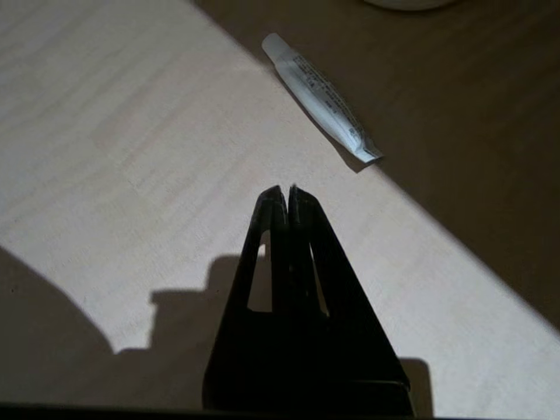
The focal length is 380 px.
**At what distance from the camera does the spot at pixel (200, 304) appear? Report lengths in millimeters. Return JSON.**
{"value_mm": 138}

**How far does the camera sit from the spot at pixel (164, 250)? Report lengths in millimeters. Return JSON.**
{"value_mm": 144}

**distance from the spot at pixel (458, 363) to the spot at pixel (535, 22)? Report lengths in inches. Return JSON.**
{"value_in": 6.8}

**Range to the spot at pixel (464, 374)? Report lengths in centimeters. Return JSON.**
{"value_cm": 13.8}

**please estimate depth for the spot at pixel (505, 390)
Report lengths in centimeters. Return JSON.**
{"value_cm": 13.7}

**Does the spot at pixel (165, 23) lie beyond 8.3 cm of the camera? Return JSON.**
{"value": true}

